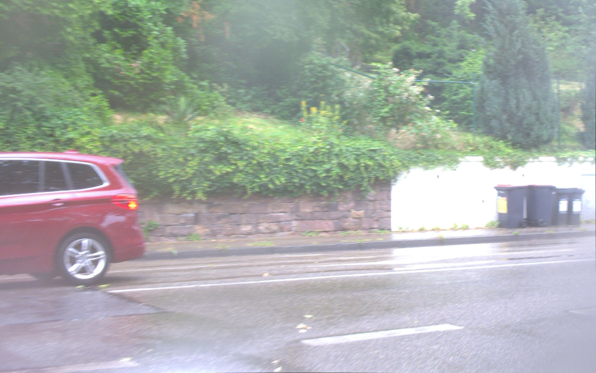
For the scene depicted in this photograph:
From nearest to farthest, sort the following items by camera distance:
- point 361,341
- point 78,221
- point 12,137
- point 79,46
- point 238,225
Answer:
1. point 361,341
2. point 78,221
3. point 12,137
4. point 238,225
5. point 79,46

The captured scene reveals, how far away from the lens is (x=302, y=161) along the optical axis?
22.6 m

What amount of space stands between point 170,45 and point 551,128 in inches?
384

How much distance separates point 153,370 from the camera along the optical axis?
757cm

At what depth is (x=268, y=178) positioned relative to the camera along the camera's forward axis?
871 inches

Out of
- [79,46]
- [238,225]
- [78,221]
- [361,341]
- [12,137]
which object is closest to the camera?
[361,341]

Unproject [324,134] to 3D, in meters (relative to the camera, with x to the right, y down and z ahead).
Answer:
(0.62, -1.04, 23.30)

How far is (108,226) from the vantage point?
1258 centimetres

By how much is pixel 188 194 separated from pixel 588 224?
10684mm

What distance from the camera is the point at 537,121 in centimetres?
2665

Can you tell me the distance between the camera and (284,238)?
22281mm

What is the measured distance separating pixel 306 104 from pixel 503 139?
516 centimetres

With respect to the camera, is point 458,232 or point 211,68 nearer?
point 458,232

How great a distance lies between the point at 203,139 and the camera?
21781mm

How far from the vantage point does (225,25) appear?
26.7 meters

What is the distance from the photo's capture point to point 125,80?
81.5ft

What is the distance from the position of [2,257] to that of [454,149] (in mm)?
15291

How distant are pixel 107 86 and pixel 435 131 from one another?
776 cm

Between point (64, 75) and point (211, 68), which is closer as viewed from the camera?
point (64, 75)

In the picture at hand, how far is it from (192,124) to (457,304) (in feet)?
42.0

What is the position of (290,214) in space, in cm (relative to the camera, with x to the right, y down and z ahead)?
(-11, 67, 2273)

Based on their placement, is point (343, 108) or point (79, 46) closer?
point (79, 46)

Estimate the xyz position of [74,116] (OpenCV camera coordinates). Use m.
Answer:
(-4.22, -1.26, 20.32)
